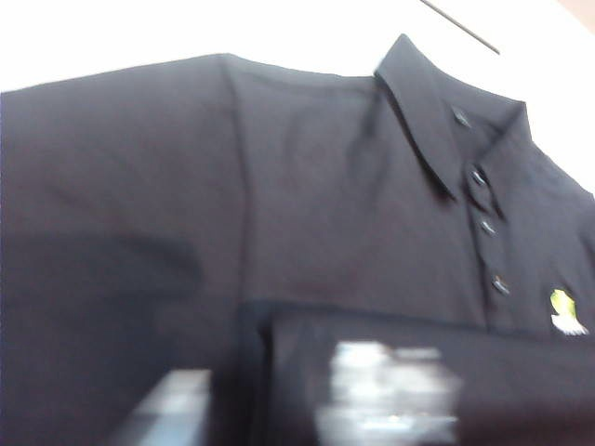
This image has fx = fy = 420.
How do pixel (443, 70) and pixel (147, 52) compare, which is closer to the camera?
pixel (147, 52)
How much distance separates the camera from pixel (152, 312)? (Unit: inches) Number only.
7.0
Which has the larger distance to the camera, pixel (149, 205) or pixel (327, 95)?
pixel (327, 95)
